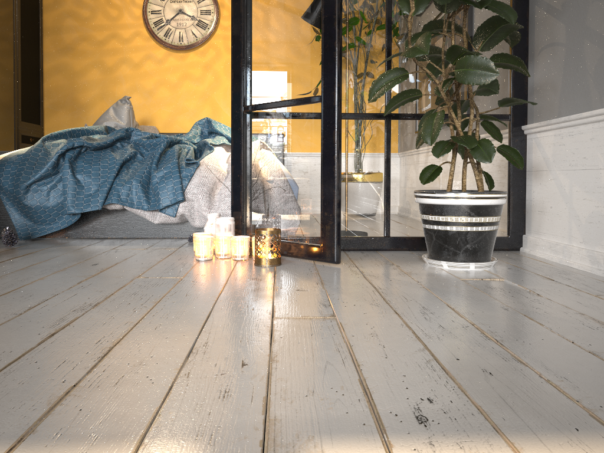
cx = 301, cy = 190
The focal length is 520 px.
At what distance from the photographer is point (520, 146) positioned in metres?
2.48

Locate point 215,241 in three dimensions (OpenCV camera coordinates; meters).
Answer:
(-0.36, 0.21, 2.20)

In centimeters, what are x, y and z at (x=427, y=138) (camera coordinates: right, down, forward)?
(46, -19, 189)

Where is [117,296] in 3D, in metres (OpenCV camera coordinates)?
(-0.53, 0.30, 1.50)

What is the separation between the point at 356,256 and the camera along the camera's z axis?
229 centimetres

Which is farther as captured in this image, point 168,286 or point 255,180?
point 255,180

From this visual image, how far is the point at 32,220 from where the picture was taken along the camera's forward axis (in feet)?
9.33

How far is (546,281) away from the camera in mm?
1762

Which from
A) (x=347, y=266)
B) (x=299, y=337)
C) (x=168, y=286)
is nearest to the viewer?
(x=299, y=337)

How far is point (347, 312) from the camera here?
1323 millimetres

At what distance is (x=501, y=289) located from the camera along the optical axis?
5.32ft

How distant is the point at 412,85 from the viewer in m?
2.47

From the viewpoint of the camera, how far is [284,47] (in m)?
2.21

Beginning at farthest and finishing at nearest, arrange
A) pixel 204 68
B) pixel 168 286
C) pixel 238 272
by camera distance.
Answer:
pixel 204 68 > pixel 238 272 > pixel 168 286

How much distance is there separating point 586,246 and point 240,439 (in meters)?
1.76

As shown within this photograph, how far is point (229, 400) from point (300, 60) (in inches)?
63.1

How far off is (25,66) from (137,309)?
4103 mm

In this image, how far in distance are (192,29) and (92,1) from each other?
998 millimetres

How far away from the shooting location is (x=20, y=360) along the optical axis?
0.97m

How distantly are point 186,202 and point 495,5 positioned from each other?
5.74 feet

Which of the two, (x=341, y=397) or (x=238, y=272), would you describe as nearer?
(x=341, y=397)

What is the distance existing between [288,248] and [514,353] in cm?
127

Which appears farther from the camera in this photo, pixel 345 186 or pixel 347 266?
pixel 345 186
